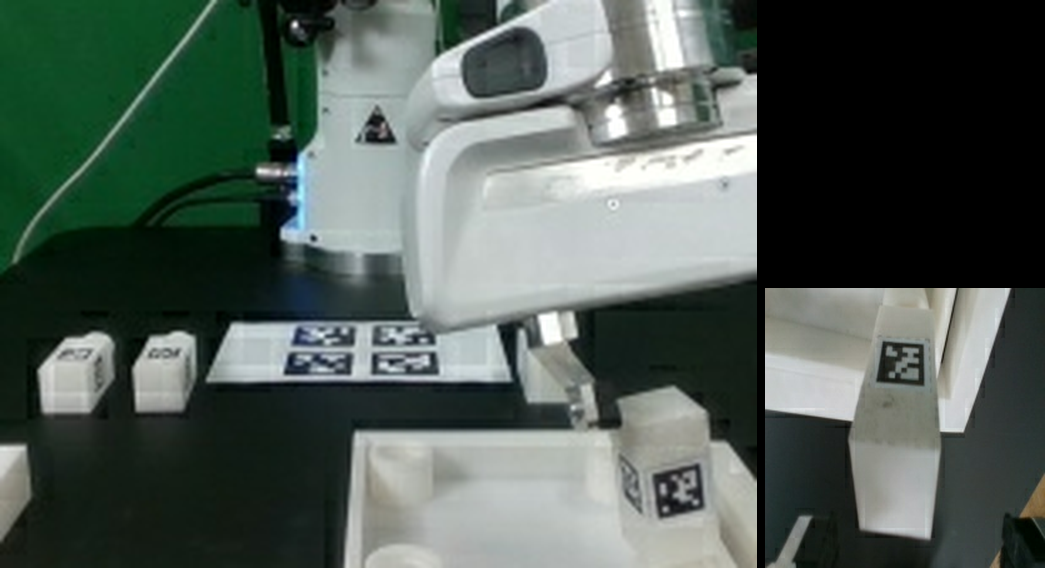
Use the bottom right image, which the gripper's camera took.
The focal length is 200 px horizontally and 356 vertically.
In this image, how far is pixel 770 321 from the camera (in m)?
0.137

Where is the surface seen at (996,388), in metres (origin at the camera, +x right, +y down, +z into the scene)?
(0.087, -0.020, 0.191)

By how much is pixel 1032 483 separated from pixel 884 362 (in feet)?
0.834

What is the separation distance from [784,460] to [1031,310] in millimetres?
240

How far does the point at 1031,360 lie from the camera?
183 millimetres

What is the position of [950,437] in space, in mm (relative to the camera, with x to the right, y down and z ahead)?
(47, 7, 210)

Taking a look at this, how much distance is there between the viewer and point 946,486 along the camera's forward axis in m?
0.243

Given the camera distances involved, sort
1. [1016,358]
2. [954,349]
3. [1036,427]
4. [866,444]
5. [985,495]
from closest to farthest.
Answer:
1. [866,444]
2. [954,349]
3. [1016,358]
4. [1036,427]
5. [985,495]

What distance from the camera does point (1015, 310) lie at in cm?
16.1

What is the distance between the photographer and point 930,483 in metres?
0.069

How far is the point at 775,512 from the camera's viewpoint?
22.8 centimetres

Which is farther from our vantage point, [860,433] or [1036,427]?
[1036,427]

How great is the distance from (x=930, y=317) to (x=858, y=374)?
56 mm

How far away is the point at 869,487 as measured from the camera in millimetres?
71

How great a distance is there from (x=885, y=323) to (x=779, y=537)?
0.770 ft

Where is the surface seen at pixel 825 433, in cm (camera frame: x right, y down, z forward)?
(-7.8, 0.4, 19.1)

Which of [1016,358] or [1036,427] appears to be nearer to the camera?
[1016,358]

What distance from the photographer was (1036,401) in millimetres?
203

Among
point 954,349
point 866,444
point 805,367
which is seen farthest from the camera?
point 954,349

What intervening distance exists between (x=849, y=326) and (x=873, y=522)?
9.8 cm

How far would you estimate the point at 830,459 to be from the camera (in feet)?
0.672

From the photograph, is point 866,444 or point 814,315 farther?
point 814,315

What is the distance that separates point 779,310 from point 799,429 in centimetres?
6.9
